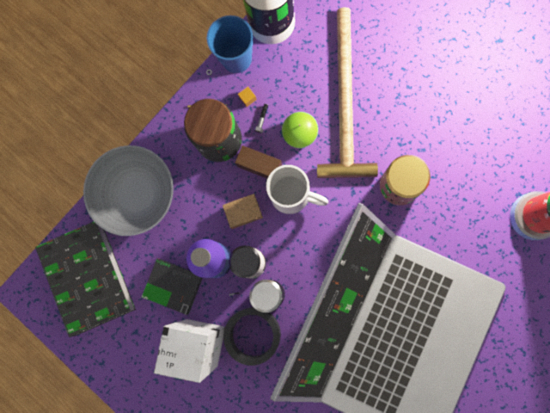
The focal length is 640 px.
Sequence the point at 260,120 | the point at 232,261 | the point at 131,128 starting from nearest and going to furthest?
1. the point at 232,261
2. the point at 260,120
3. the point at 131,128

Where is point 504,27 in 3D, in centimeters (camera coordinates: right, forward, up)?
(43.1, 120.3, 33.6)

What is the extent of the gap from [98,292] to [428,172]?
61.8cm

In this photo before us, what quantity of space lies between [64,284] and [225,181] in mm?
347

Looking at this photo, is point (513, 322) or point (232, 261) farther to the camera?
point (513, 322)

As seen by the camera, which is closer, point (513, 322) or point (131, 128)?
point (513, 322)

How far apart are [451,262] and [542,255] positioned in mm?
166

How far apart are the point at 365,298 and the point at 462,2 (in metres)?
0.589

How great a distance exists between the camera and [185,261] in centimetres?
118.5

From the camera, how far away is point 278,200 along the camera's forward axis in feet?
3.886

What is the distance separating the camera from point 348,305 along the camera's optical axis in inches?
42.46

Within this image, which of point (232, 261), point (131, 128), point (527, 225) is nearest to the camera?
point (232, 261)

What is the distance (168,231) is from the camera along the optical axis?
1193 millimetres

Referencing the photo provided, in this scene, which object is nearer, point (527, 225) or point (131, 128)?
point (527, 225)

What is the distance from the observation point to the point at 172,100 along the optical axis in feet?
4.010

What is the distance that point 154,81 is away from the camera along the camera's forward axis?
199.7 cm

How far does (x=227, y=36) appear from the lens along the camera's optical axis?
3.883 ft

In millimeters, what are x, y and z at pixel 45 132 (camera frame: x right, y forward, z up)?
(-718, 1997, 230)

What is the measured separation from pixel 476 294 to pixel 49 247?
2.542 ft

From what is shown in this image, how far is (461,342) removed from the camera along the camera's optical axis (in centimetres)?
112.9

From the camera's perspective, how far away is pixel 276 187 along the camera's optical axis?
1.188 meters

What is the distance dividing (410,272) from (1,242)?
4.453ft

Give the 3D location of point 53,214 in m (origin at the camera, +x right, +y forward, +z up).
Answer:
(-0.680, 1.965, -0.025)
